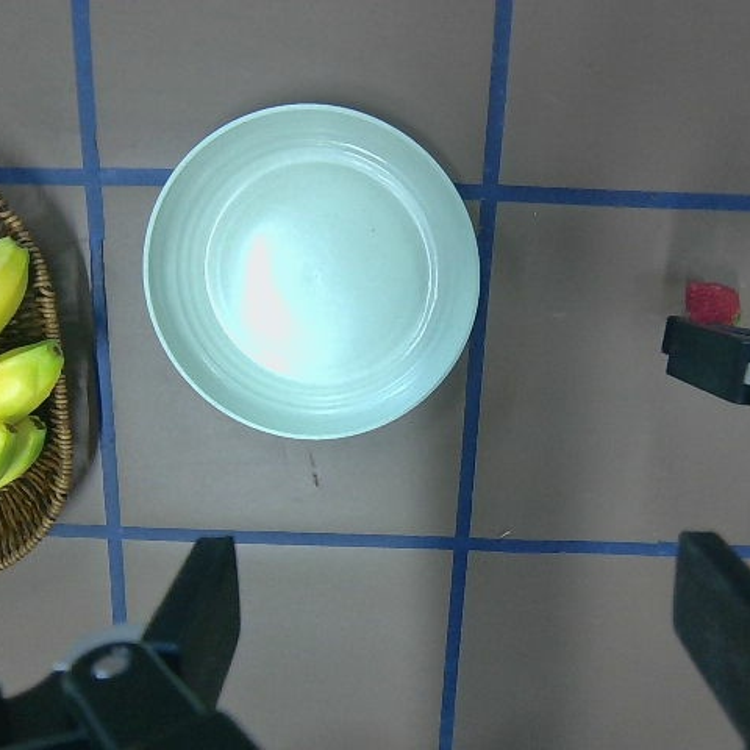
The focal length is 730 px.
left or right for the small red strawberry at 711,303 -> right
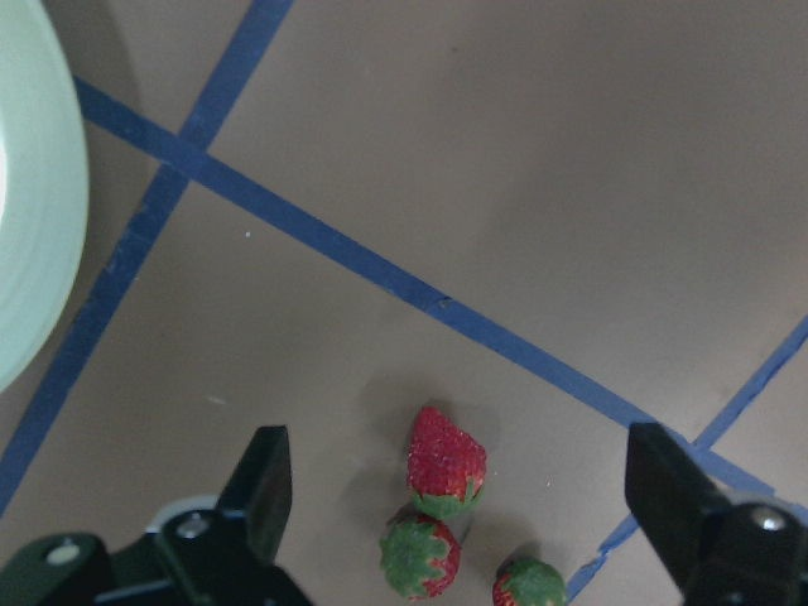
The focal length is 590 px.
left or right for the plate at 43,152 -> left
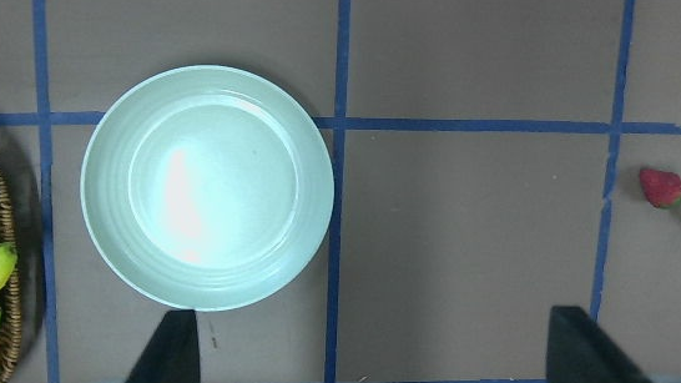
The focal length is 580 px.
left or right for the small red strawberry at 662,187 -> right
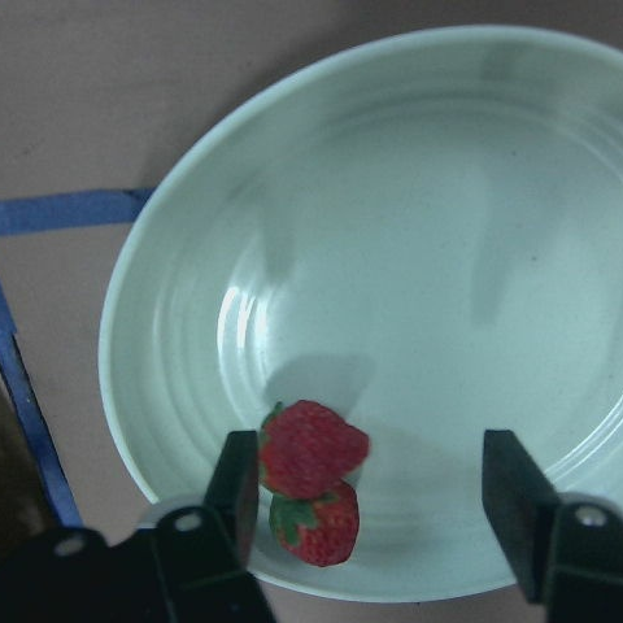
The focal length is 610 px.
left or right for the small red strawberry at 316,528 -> left
